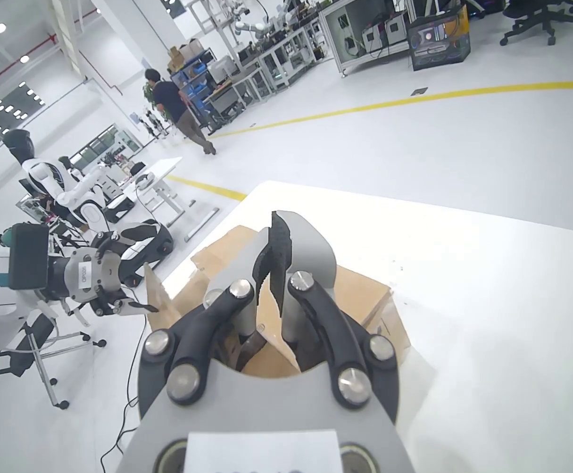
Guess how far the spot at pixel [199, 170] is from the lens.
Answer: Around 142.3 inches.
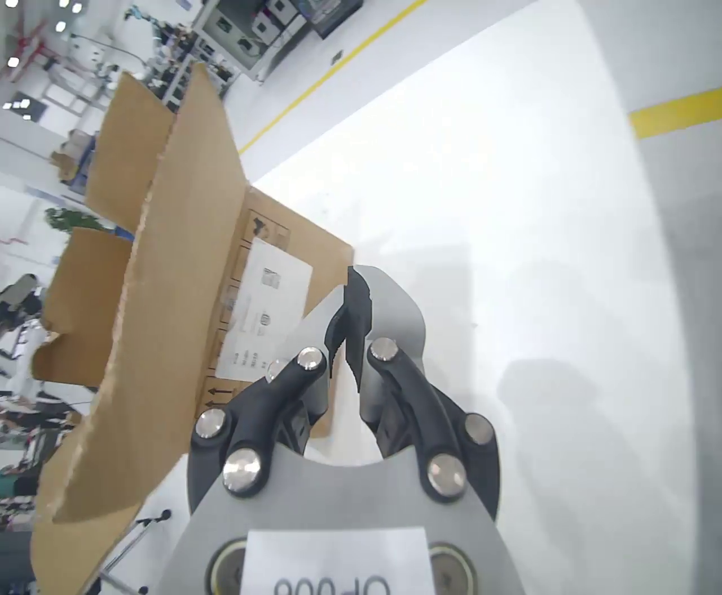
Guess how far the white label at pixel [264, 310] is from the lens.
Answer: Around 10.4 inches.
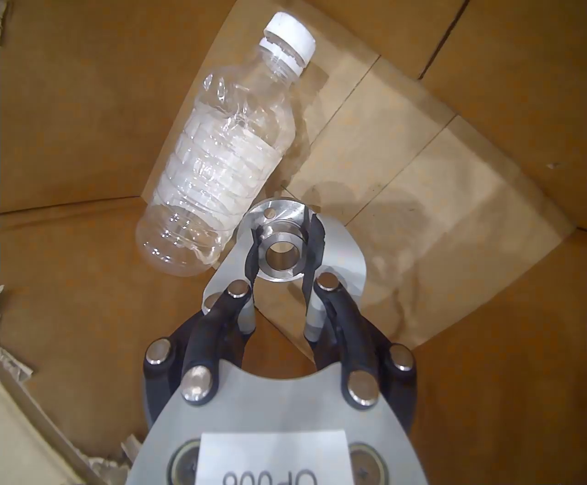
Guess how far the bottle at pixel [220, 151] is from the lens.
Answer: Around 5.7 inches.
